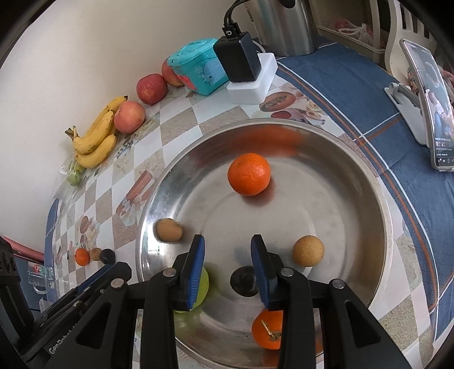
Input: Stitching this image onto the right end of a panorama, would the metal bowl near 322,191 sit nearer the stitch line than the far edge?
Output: No.
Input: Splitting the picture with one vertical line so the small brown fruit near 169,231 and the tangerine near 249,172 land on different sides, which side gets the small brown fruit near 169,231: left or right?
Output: Left.
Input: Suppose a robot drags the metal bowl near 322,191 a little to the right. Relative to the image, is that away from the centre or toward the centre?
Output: Away from the centre.
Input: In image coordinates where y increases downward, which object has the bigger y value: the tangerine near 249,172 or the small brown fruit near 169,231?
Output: The small brown fruit.
